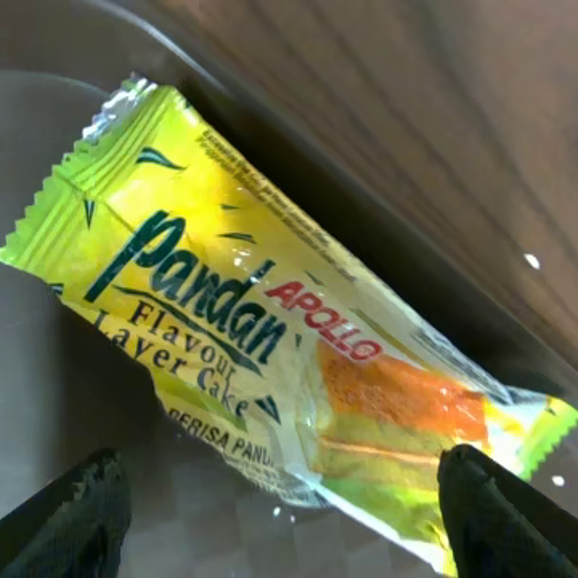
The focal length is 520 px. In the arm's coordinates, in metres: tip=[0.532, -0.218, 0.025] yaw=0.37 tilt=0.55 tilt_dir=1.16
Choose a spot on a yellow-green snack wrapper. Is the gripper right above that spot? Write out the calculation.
Yellow-green snack wrapper: at (310, 376)
Going straight down, the gripper lands at: (241, 441)
Offset right in the image ≈ 0.017 m
Offset up in the image ≈ 0.012 m
Image right, in the arm's axes = (cos(yaw), sin(yaw)) = (cos(0.37), sin(0.37)) = (0.932, 0.362)
Image up, in the arm's axes = (-sin(yaw), cos(yaw)) = (-0.362, 0.932)
Move = offset right · image right + offset up · image up = 0.017 · (0.932, 0.362) + 0.012 · (-0.362, 0.932) = (0.011, 0.017) m
Goal = tip + move = (0.532, -0.218) + (0.011, 0.017) = (0.543, -0.201) m
Distance to move = √(0.011² + 0.017²) = 0.02025 m
Lined up (within 0.02 m)? 0.02025 ≥ 0.02, so no
